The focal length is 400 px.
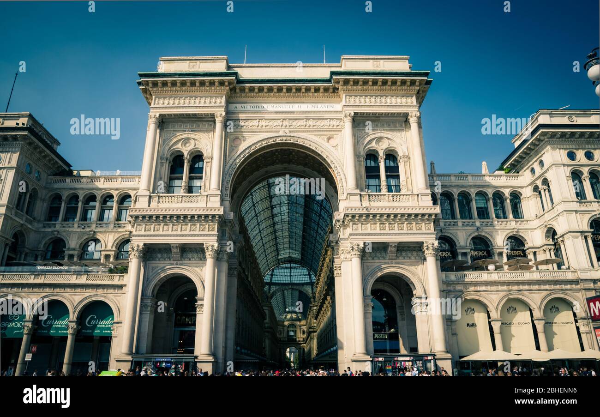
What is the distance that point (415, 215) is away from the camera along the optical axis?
102ft

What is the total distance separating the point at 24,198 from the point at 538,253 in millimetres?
56277

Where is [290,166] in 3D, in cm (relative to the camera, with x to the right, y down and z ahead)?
(-95, -421, 3997)

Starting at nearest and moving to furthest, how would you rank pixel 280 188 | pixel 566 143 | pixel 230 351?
pixel 230 351, pixel 566 143, pixel 280 188

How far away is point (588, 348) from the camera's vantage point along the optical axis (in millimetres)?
32906

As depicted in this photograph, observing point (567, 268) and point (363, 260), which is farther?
point (567, 268)

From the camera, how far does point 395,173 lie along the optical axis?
34.9 metres

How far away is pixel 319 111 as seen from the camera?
35562 millimetres

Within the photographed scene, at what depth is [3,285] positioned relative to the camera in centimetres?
3375

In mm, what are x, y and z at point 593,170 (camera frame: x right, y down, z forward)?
(30950, -4036, 42000)

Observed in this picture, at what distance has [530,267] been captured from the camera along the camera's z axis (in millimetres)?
38531

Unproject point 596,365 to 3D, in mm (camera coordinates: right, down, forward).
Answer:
(23152, 12216, 31125)

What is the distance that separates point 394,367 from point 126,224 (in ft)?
110

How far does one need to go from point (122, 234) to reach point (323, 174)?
2444cm

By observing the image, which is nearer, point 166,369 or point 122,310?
point 166,369

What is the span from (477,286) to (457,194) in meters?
14.9

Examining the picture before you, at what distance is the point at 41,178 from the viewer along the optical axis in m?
46.6

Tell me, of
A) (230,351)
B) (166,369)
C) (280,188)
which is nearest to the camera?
(166,369)

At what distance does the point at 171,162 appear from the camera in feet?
113

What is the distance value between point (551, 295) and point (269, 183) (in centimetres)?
3480

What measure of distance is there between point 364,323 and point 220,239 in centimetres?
1310

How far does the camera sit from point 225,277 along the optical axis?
3142 centimetres

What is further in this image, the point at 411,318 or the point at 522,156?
the point at 522,156
